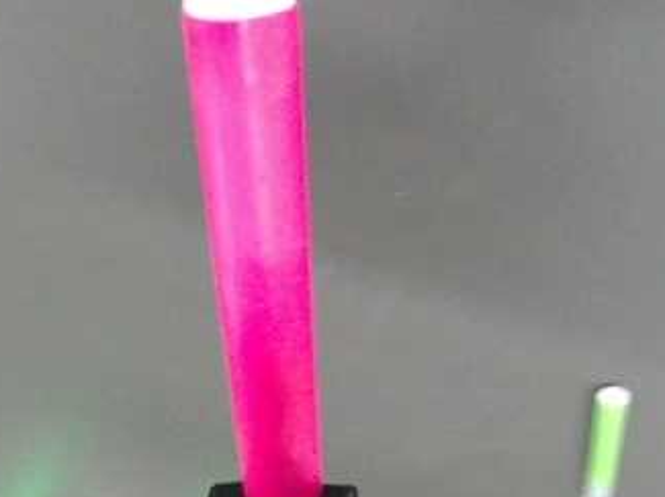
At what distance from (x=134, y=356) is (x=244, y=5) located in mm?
440

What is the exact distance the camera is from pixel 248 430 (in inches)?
5.31

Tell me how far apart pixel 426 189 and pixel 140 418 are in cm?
27.1

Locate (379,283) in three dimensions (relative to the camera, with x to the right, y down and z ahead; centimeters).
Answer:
(2.7, 2.0, 46.0)

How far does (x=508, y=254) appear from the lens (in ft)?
1.448

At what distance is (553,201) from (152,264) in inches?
8.88

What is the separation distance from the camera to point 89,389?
0.531 m

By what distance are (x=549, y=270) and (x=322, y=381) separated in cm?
16.4

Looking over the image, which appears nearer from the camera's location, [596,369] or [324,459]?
[596,369]

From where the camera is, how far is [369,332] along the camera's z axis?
1.593ft

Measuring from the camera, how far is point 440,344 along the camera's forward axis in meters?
0.490

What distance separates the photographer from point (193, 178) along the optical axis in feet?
1.365

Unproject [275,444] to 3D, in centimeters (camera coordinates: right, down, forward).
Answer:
(-1.0, 3.4, 13.5)

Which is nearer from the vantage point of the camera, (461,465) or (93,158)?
(93,158)

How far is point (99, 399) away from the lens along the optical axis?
538 millimetres

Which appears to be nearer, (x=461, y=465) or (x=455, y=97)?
(x=455, y=97)

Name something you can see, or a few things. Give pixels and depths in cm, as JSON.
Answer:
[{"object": "marker", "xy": [258, 281], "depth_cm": 11.7}]

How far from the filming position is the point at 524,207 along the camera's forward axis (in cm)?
42.1
